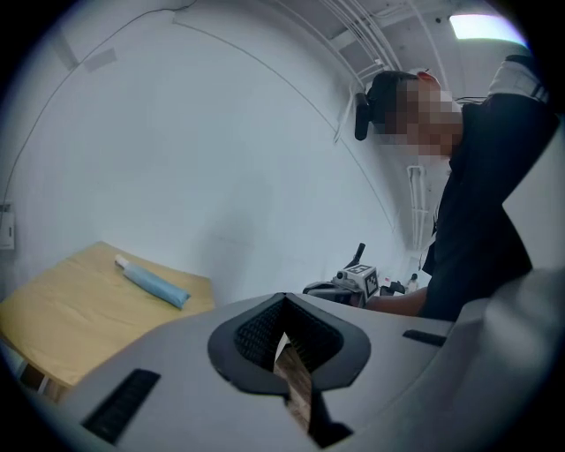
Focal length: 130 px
Input: If you measured from the camera, would the point at column 228, row 115 or the point at column 285, row 259 be closer?
A. the point at column 228, row 115
B. the point at column 285, row 259
Output: A
Input: what depth is the point at column 301, row 242 at
A. 186 cm
B. 102 cm
C. 337 cm
D. 611 cm
Output: B
Input: Which is farther away in this picture, the point at column 227, row 181 or the point at column 312, row 197?
A. the point at column 312, row 197
B. the point at column 227, row 181
Output: A
Input: Along the viewing direction, how far away is the point at column 333, row 219?
A. 34 cm
B. 64 cm
C. 222 cm
D. 119 cm
Output: D
Input: Camera-to-point at column 393, row 226 range?
A. 493 cm
B. 61 cm
C. 123 cm
D. 246 cm
Output: D
Input: Can you measure the point at column 393, row 226 to the point at column 301, row 242?
A. 270 cm
B. 1790 cm
C. 952 cm
D. 507 cm
Output: A
